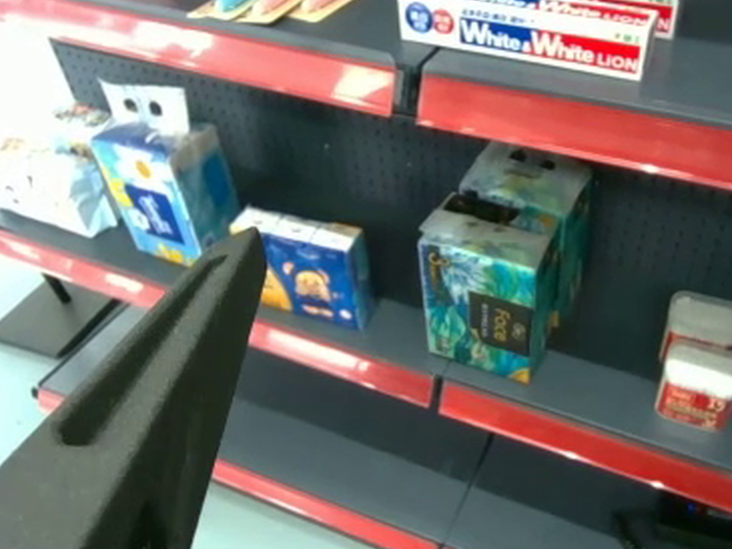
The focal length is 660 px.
Need depth of the teal carton located at (508, 267) from the camera.
1) 146 mm 2) 642 mm 3) 306 mm
Answer: 2
What distance separates point (438, 365) from the teal carton located at (508, 267)?
1) 183 mm 2) 404 mm 3) 272 mm 4) 123 mm
Answer: 1
Farther one, point (438, 365) or point (424, 547)?
1) point (438, 365) 2) point (424, 547)
Answer: 2
Find the depth of point (466, 473).
1) 1549 mm 2) 1029 mm 3) 3508 mm 4) 2331 mm
Answer: 2
Depth estimate for point (81, 345), please.
1) 1281 mm 2) 2452 mm
Answer: 1
